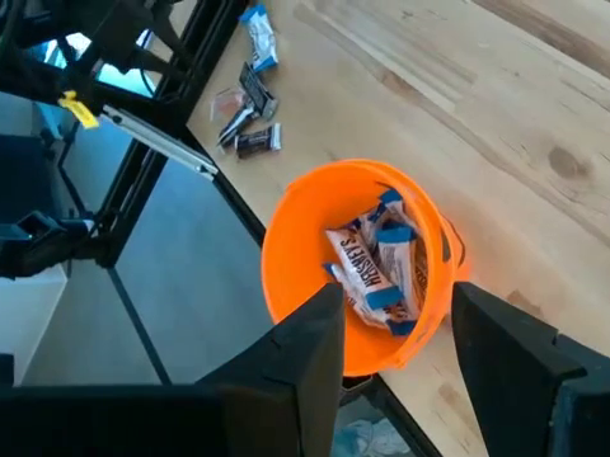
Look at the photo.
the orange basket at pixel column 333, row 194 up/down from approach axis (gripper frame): 0.036 m down
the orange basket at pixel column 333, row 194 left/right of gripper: left
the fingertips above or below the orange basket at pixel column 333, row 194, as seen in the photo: below
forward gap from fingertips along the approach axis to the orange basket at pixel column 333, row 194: 0.227 m
